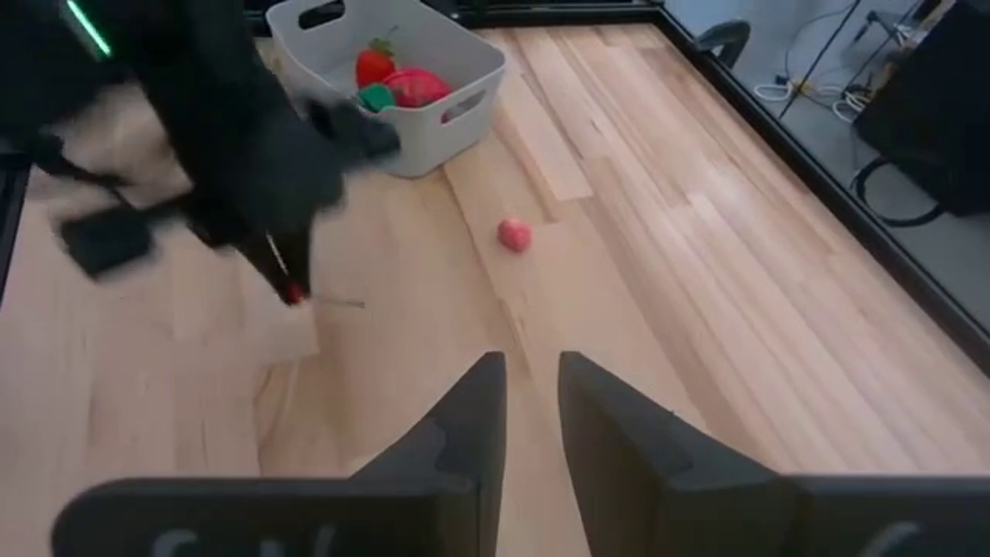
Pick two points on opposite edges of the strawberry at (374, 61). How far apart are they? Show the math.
Actual span ~ 3.8 cm
Edges: (356, 66), (392, 58)
Apparent span = sqrt((392 - 356)**2 + (66 - 58)**2) = 37 px
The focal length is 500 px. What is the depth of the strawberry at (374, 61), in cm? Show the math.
Distance from the camera = focal length * actual span / apparent span = 500 * 3.8 / 37 = 51.4 cm
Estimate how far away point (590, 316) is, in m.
0.403
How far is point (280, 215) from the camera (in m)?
0.240
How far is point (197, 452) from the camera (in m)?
0.301
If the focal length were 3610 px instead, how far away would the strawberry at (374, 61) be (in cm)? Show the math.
Distance from the camera = focal length * actual span / apparent span = 3610 * 3.8 / 37 = 370.8 cm
